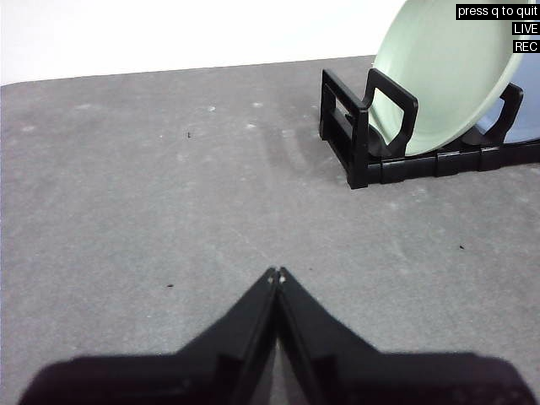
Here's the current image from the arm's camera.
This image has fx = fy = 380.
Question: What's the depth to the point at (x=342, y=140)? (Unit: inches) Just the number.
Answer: 15.4

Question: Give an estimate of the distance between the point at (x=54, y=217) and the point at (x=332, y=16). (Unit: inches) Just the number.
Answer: 22.1

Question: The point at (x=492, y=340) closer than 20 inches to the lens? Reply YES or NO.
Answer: YES.

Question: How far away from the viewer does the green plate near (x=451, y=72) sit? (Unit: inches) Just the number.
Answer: 14.3

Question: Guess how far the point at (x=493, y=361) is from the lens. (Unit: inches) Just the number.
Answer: 2.2

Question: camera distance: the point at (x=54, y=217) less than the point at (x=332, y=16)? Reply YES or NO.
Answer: YES.

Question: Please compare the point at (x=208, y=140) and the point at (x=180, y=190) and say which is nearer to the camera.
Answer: point at (x=180, y=190)

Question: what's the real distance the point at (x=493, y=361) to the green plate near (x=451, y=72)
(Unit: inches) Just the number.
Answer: 14.3

